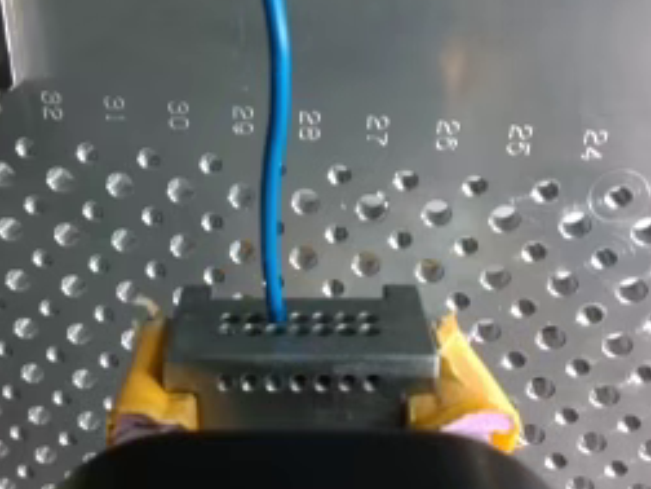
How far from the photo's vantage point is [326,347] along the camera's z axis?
0.392 ft

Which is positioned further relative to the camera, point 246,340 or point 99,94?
point 99,94

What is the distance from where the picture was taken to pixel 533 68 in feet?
0.702

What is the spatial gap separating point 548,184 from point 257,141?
86 millimetres

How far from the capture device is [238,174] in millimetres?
239

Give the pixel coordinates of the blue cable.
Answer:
(280,102)

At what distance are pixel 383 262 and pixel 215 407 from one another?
0.433ft

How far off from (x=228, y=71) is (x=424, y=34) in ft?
0.185

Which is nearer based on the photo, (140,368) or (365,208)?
(140,368)

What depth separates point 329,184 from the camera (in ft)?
0.777

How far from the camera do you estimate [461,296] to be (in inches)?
9.91

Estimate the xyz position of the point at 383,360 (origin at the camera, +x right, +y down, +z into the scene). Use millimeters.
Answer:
(9, 18, 118)

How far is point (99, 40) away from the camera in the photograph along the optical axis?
8.81 inches

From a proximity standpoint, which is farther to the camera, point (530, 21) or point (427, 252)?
point (427, 252)

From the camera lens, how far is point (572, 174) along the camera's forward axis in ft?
0.744

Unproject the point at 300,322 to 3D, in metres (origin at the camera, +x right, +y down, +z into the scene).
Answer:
(-0.004, 0.013, 0.126)

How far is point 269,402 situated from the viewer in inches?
4.74

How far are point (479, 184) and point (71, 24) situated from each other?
128 millimetres
